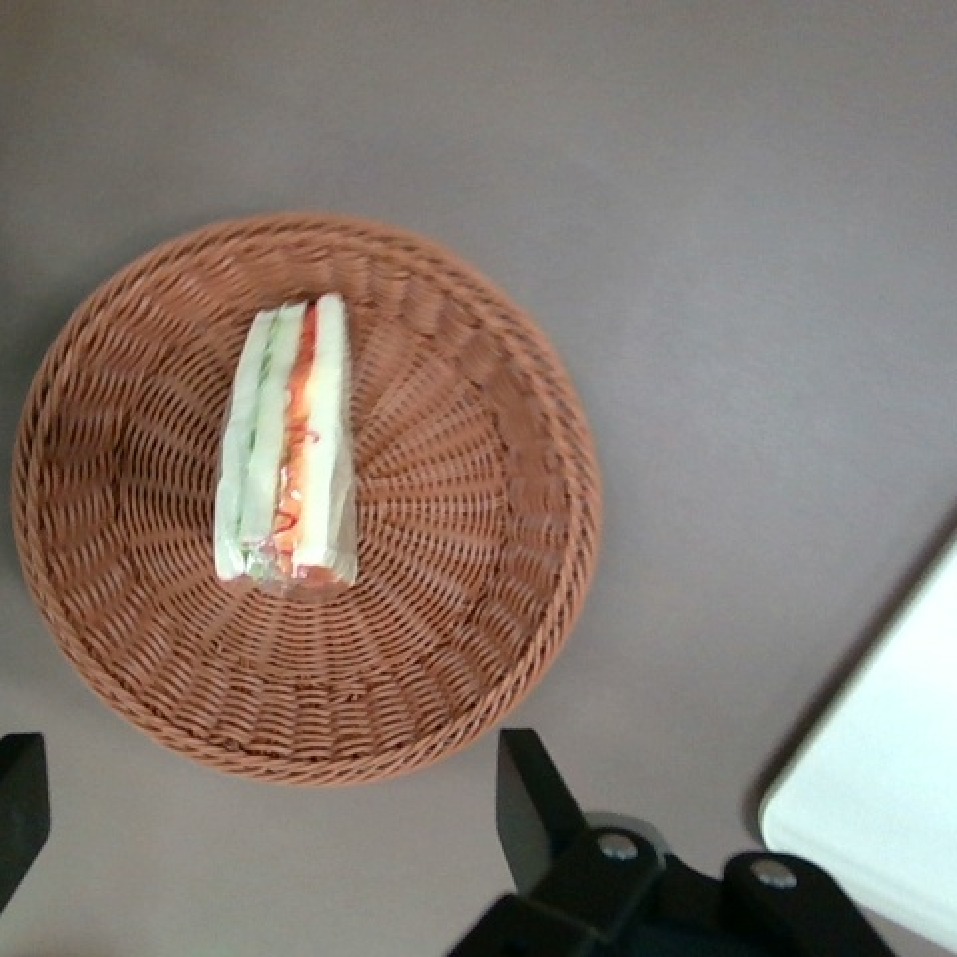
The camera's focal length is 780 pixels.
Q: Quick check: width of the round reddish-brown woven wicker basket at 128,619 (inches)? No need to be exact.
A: 11 in
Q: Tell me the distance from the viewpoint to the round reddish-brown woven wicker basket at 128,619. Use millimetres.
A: 427 mm
